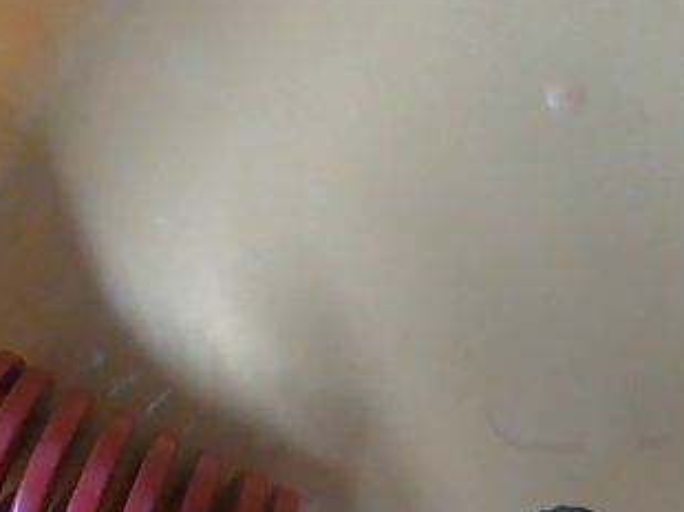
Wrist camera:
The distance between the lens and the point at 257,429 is 14 centimeters.
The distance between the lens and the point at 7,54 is 13 centimeters.
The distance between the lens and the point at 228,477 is 14 centimeters.
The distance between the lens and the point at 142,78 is 14 centimeters.
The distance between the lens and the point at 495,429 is 14 centimeters.
